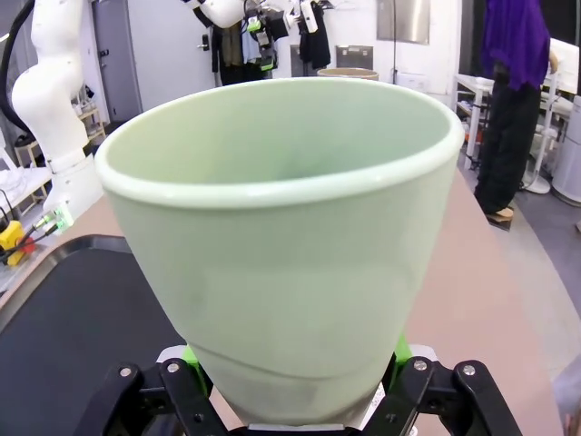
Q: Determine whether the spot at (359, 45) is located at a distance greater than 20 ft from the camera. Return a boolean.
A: False
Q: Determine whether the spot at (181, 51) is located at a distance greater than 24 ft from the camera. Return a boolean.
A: False
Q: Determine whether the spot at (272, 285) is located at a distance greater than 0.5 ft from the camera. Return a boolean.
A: False
